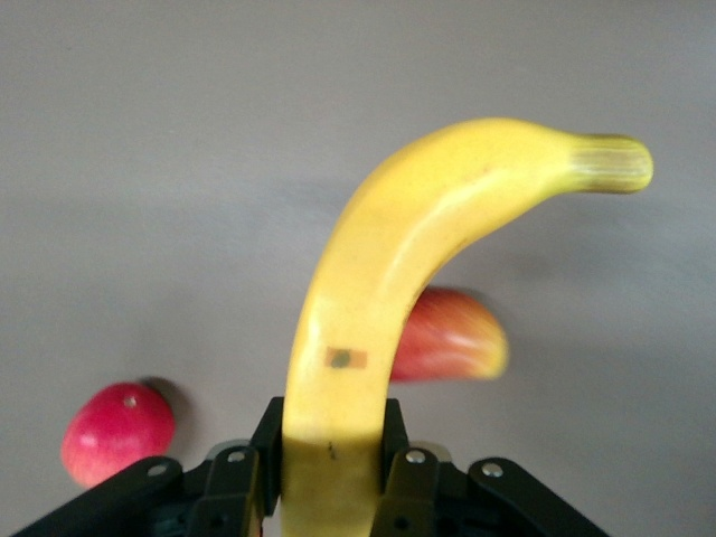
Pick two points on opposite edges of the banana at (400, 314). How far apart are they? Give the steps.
Physical size ~ 13.3 cm
Edge pixels: (283, 462), (548, 128)
Size in the image = sqrt((548 - 283)**2 + (462 - 128)**2) = 426 px
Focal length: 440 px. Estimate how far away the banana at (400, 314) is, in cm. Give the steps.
Distance from the camera = focal length * physical size / size in the image = 440 * 13.3 / 426 = 13.7 cm
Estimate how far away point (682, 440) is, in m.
0.30
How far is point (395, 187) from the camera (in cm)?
13.0
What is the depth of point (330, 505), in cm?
13.2
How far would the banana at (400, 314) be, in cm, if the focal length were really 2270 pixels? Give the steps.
Distance from the camera = focal length * physical size / size in the image = 2270 * 13.3 / 426 = 70.9 cm
